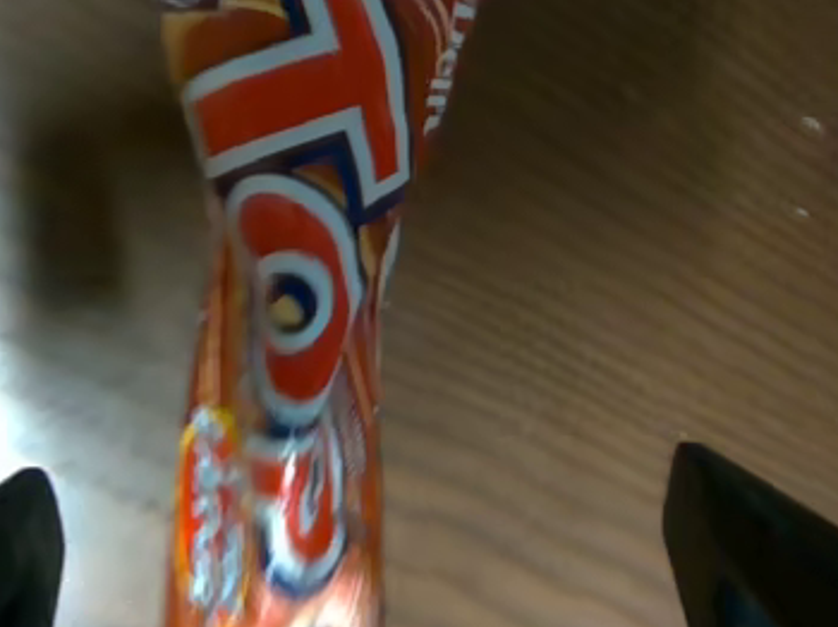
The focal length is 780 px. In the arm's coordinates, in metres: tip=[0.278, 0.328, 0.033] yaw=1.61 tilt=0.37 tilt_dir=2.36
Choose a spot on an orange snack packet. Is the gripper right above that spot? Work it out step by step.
Orange snack packet: pixel (293, 295)
Where the gripper would land: (318, 479)
Error right in the picture ≈ -0.004 m
Error up in the picture ≈ 0.027 m
Picture right, in the arm's axes = (cos(yaw), sin(yaw)) = (cos(1.61), sin(1.61)) = (-0.039, 0.999)
Picture up, in the arm's axes = (-sin(yaw), cos(yaw)) = (-0.999, -0.039)
Move = error right × picture right + error up × picture up = -0.004 × (-0.039, 0.999) + 0.027 × (-0.999, -0.039) = (-0.027, -0.005) m
Target = tip + move = (0.278, 0.328) + (-0.027, -0.005) = (0.251, 0.323) m
Length of the move = √((-0.027)² + (-0.005)²) = 0.027 m
Lined up (within 0.02 m)? 0.027 ≥ 0.02, so no
